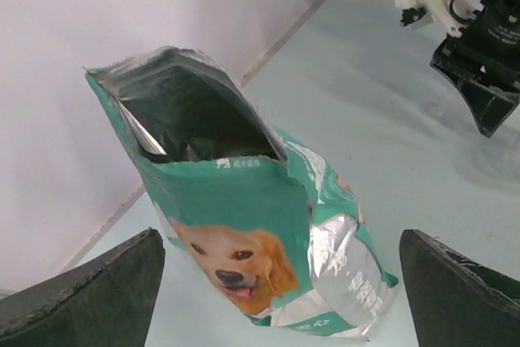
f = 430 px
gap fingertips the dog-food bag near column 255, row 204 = 12cm
